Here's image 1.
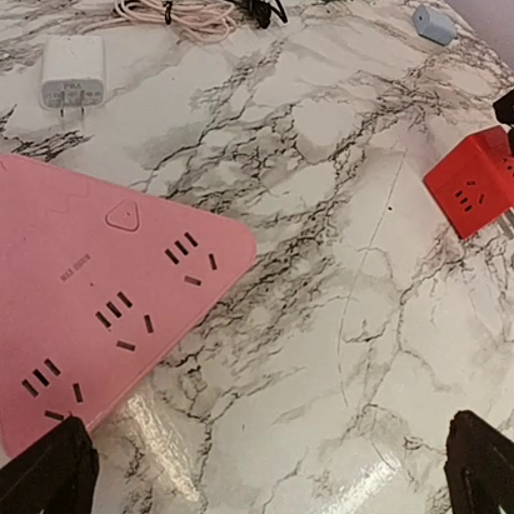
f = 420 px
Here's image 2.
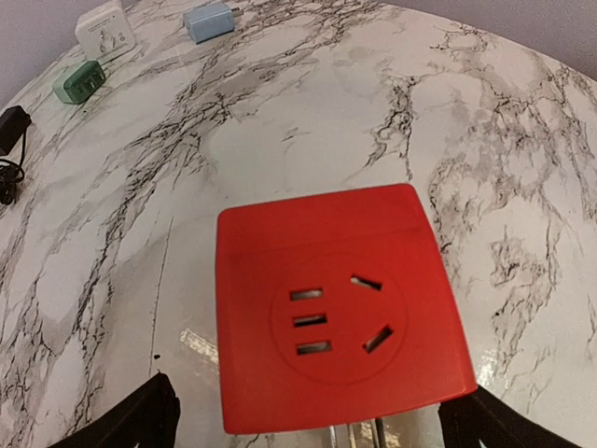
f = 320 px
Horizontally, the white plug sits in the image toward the left.
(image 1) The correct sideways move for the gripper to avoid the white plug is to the right.
